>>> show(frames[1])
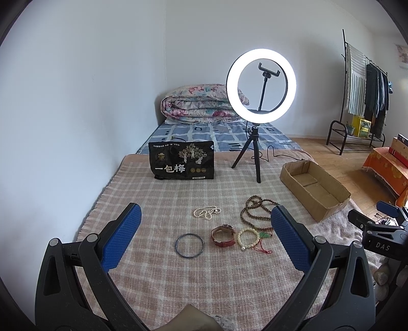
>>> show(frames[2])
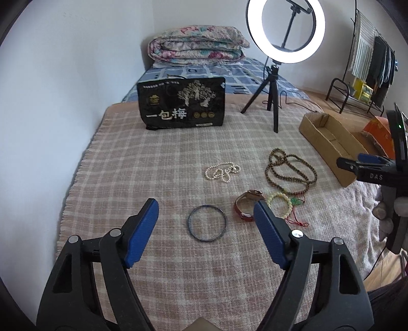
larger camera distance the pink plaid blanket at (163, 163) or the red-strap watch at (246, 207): pink plaid blanket
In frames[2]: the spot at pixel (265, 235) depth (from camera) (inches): 3.3
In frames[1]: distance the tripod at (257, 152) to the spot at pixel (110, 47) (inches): 30.3
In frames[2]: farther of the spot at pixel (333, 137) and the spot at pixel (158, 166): spot at pixel (333, 137)
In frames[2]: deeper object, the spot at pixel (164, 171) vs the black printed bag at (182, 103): black printed bag at (182, 103)
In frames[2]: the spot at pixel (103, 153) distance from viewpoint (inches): 14.6
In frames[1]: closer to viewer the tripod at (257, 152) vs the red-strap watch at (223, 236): red-strap watch
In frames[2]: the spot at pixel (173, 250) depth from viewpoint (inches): 8.9
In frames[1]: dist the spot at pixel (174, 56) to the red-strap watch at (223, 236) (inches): 67.9
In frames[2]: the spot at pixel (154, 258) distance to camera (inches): 8.5
